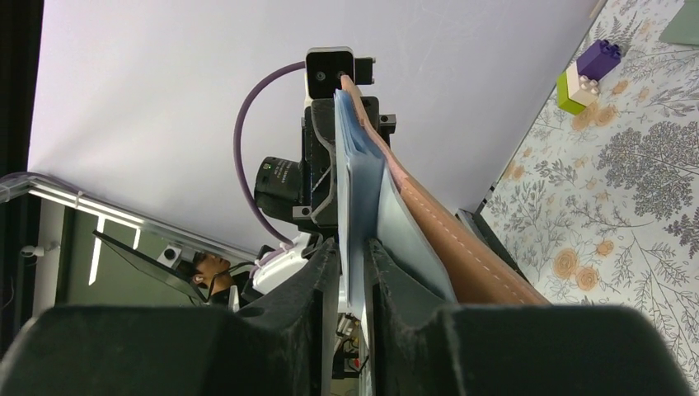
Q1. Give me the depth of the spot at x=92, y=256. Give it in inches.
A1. I'd estimate 107.3 inches.

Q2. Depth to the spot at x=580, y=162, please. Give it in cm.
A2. 47.8 centimeters, roughly.

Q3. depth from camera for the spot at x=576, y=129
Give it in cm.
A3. That's 51.0 centimeters.

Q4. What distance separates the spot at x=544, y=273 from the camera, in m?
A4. Its depth is about 0.467 meters.

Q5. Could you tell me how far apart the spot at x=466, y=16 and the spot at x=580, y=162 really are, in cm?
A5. Estimated: 34.8 centimeters.

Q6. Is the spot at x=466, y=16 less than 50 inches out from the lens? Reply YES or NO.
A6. YES

